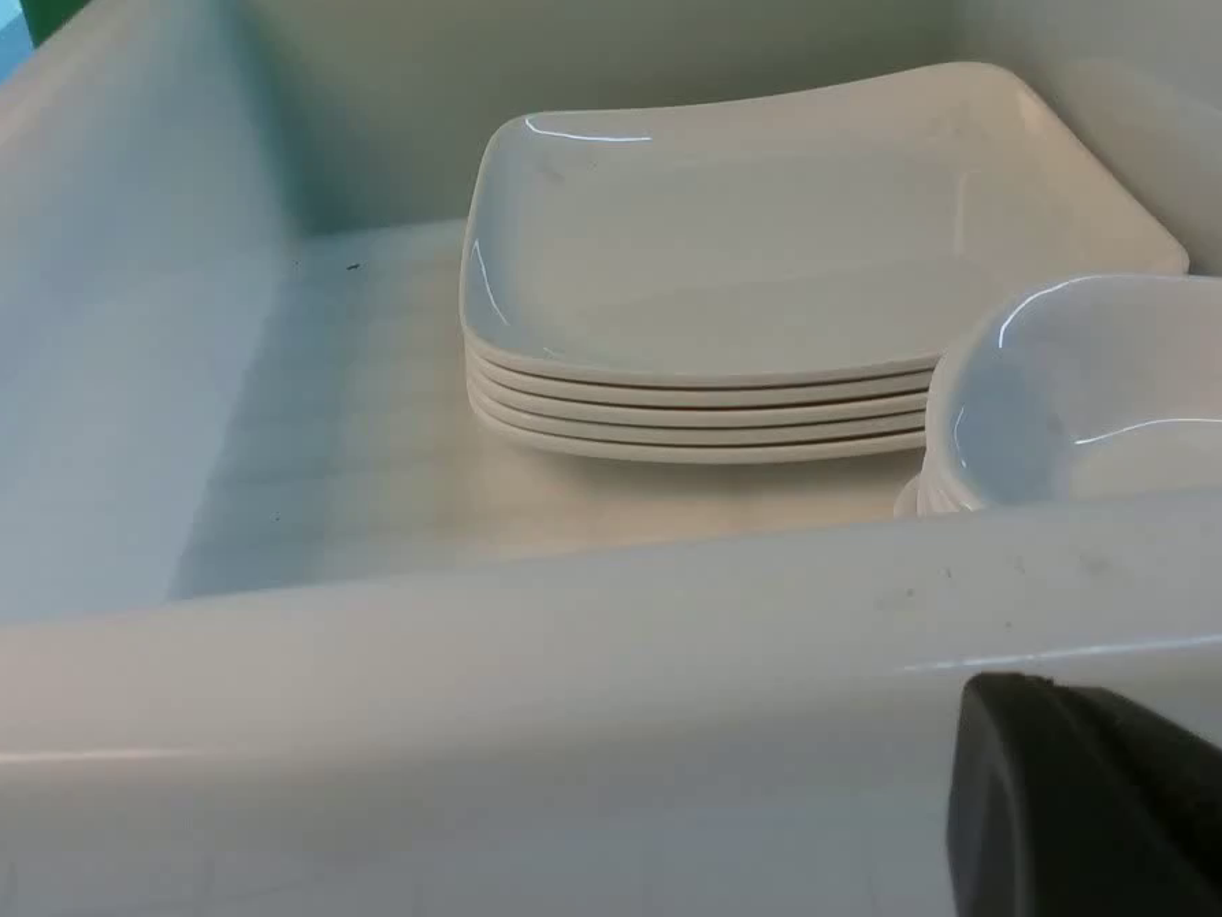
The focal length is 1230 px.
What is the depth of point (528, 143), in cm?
52.8
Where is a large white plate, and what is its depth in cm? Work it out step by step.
Position in the image: (772, 241)
Endpoints: (463, 275), (1127, 194)
Apparent size = √((1127 - 463)² + (275 - 194)²) = 669 px
True size ≈ 22.9 cm
Distance = focal length · true size / apparent size = 1230 · 22.9 / 669 = 42.1 cm
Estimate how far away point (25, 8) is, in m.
0.585
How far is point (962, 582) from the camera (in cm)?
14.5
